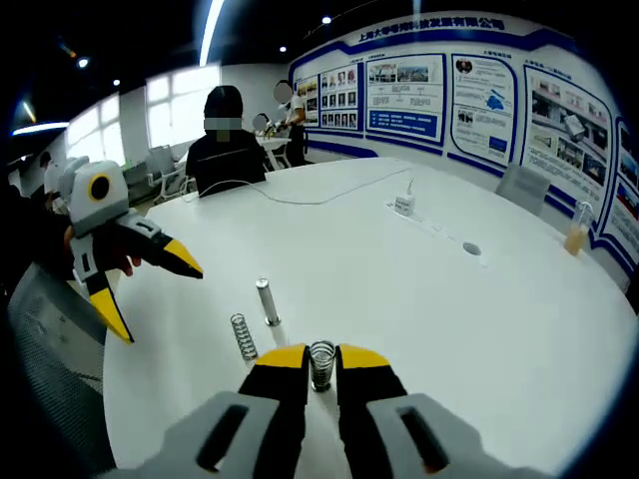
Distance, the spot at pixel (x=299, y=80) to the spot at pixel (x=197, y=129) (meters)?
2.356 meters
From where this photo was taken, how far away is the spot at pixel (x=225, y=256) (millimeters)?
306 millimeters
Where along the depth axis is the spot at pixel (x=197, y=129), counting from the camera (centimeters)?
325.1 centimeters
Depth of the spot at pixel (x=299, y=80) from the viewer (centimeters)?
340.4 centimeters
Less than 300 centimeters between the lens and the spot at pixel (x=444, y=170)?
yes
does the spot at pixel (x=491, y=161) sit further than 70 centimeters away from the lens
yes
